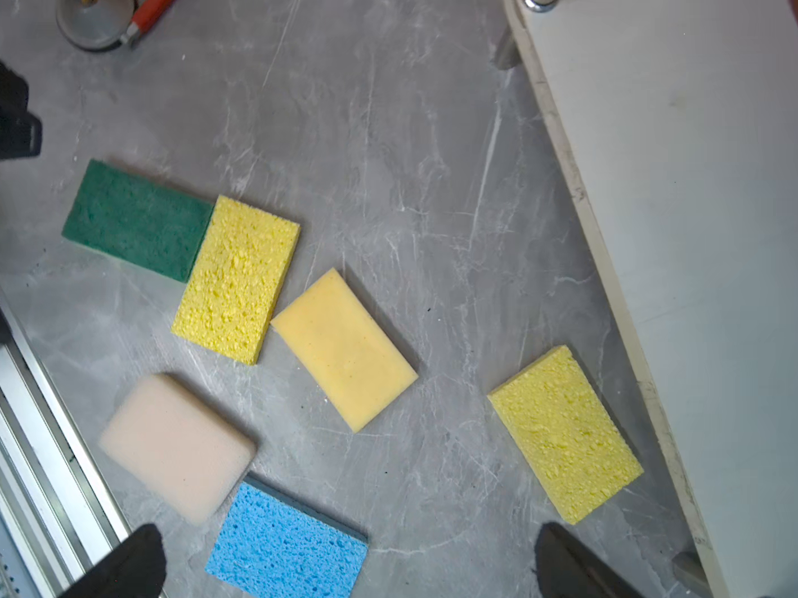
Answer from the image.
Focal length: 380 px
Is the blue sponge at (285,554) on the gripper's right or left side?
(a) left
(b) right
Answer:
a
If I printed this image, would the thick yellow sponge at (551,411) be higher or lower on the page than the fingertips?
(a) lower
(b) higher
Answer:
b
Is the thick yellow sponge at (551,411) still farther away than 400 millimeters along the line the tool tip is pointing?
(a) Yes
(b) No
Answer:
b
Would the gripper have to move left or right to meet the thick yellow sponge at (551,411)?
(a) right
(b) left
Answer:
a
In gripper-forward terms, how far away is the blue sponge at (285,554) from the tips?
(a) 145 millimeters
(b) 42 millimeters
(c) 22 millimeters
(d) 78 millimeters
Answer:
a
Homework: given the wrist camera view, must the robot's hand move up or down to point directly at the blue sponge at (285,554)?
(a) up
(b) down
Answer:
b
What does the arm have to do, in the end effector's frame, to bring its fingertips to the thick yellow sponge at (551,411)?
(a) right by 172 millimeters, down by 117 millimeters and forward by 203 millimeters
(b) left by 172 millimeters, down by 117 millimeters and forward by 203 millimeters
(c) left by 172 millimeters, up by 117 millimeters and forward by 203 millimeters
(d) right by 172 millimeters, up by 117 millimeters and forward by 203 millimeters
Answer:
a
